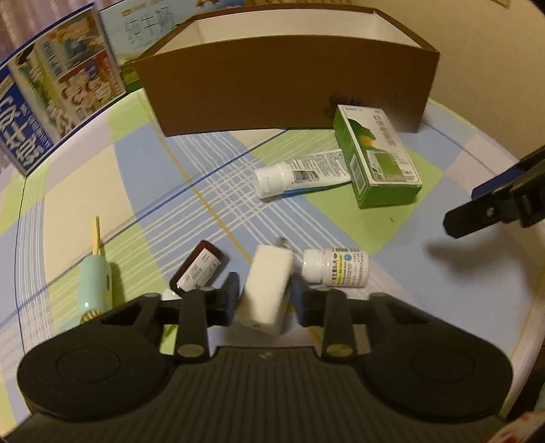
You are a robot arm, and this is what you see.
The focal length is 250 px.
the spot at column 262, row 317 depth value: 133 millimetres.
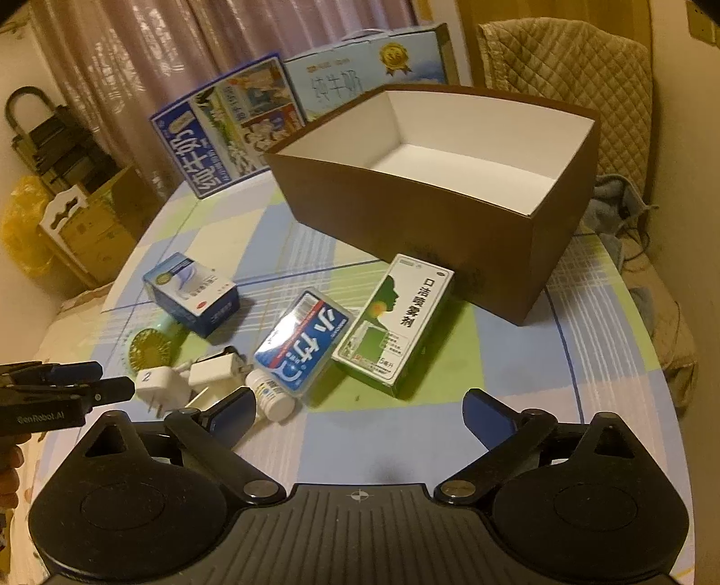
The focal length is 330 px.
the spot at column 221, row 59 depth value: 1063 millimetres.
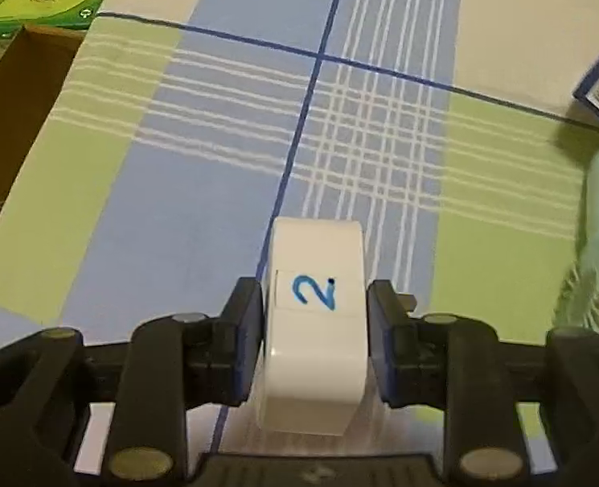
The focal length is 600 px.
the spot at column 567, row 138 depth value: 293 millimetres.
